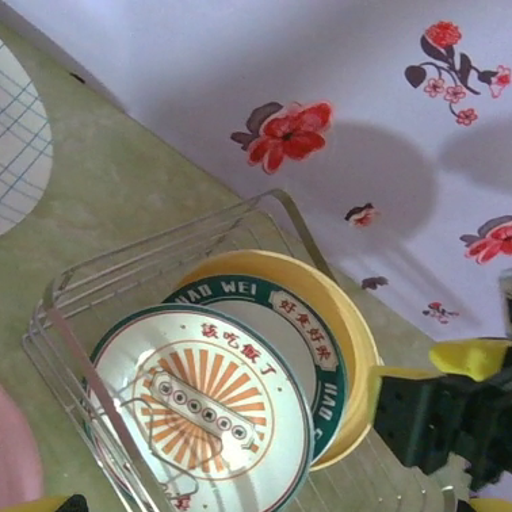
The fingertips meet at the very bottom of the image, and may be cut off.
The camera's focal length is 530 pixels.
[request] the plate at 209,402 less than 8.5 inches from the end effector fingertips
[reply] No
